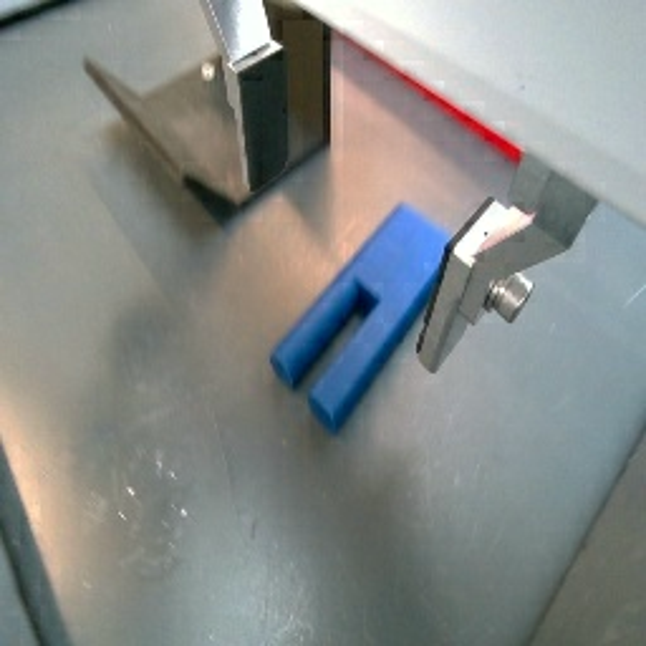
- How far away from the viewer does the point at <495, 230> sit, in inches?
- 3.9 inches.
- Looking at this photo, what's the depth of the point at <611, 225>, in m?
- 0.228 metres.
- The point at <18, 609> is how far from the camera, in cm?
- 13.3 centimetres.
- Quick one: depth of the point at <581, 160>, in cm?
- 6.2 centimetres.
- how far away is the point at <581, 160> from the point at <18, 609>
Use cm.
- 18.4 centimetres.
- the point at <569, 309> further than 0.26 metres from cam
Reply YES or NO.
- NO.
